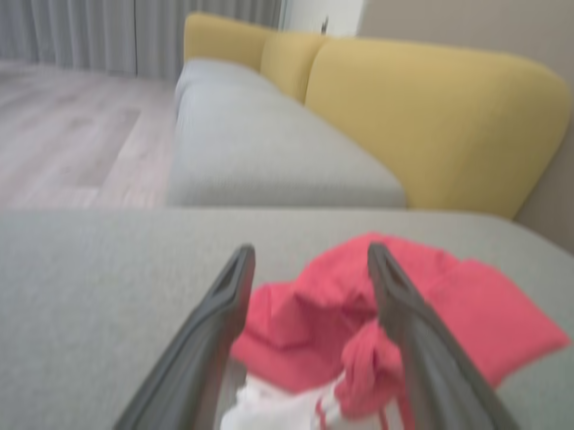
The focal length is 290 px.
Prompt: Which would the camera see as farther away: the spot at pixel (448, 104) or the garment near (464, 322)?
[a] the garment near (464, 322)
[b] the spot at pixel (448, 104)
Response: b

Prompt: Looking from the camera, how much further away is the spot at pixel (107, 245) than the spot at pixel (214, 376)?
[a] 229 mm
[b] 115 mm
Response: a

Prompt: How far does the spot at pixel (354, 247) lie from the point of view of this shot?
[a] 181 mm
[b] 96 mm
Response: a

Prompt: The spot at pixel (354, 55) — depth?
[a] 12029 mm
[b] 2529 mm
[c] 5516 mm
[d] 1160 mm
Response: d

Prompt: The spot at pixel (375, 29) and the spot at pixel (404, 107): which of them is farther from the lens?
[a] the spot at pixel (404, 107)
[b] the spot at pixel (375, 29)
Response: b

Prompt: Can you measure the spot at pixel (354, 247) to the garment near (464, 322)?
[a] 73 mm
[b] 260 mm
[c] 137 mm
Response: a

